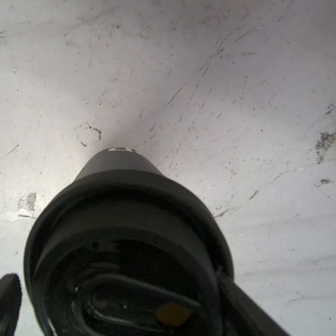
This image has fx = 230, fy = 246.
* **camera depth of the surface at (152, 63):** 7.8 inches
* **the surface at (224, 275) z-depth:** 3.9 inches
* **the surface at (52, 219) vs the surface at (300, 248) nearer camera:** the surface at (52, 219)
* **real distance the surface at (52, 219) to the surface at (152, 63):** 6.1 inches
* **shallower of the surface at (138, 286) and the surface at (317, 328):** the surface at (138, 286)
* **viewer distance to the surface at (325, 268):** 11.2 inches
